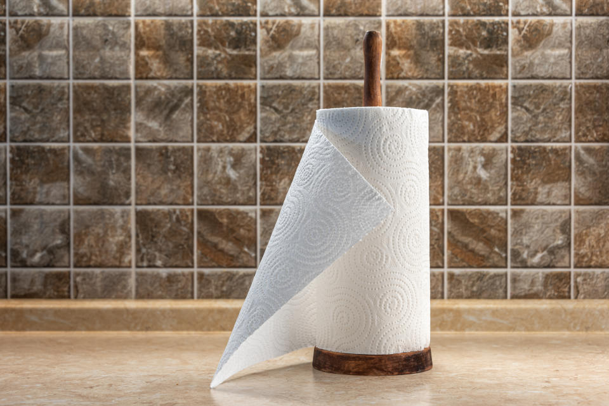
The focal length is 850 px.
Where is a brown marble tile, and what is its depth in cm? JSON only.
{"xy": [477, 238], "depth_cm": 105.9}
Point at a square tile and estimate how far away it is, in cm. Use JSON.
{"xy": [477, 175], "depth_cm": 106.0}
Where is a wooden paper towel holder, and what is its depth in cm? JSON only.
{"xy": [371, 360], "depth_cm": 80.9}
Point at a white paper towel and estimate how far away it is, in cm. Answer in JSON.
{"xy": [344, 246], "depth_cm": 78.0}
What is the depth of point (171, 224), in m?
1.06
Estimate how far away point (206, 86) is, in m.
1.06
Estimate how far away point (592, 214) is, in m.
1.06
